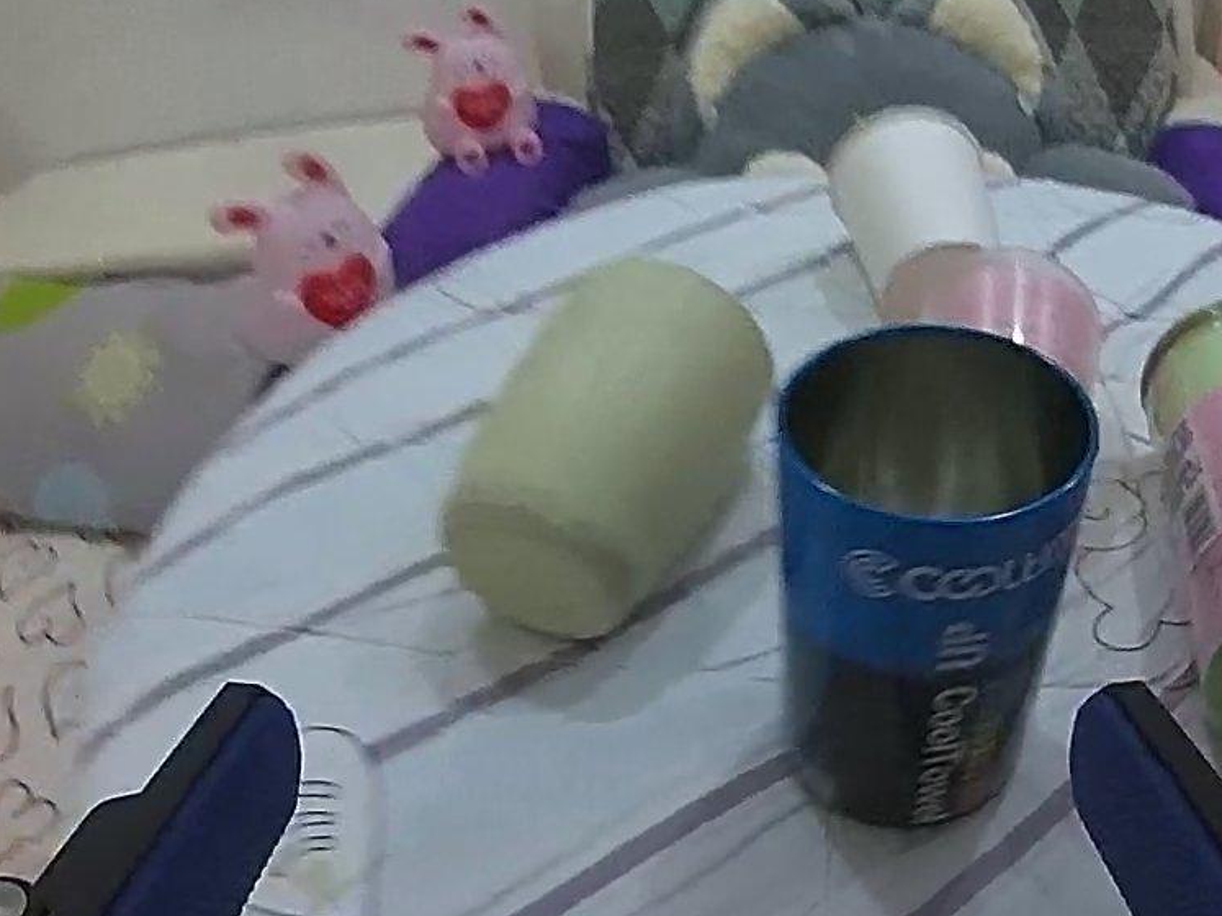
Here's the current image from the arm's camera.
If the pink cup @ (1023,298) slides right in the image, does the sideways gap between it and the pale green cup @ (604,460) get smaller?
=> No.
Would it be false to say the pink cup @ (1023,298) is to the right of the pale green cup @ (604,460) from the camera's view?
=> No.
